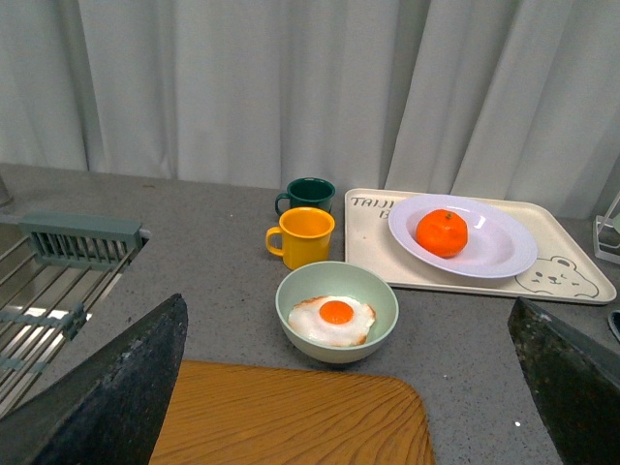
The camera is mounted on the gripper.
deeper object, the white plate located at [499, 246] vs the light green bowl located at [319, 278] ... white plate
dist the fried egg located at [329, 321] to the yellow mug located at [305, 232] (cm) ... 16.6
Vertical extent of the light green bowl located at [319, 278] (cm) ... 5.2
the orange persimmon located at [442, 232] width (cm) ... 7.4
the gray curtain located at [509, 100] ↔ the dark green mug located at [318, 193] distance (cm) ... 34.1
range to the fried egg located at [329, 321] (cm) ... 44.2
